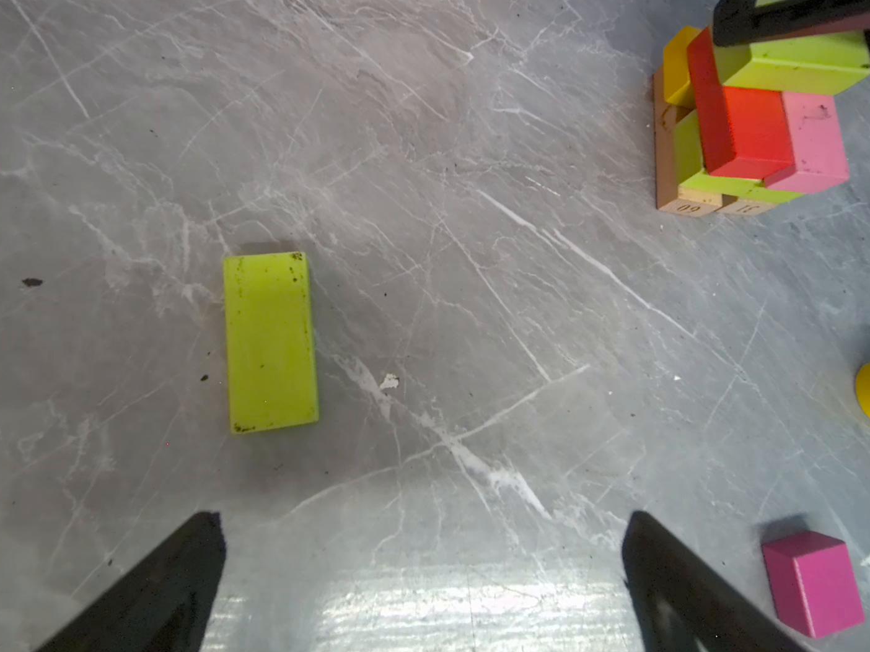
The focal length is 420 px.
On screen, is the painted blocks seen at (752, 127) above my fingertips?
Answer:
Yes.
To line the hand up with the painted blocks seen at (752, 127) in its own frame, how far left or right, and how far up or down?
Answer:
To line the gripper up with the painted blocks seen at (752, 127) in its own frame, it should move 14.0 centimetres to the right and 6.9 centimetres up.
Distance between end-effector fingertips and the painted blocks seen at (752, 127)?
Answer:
Measured at the fingertips, my distance to the painted blocks seen at (752, 127) is 19.8 centimetres.
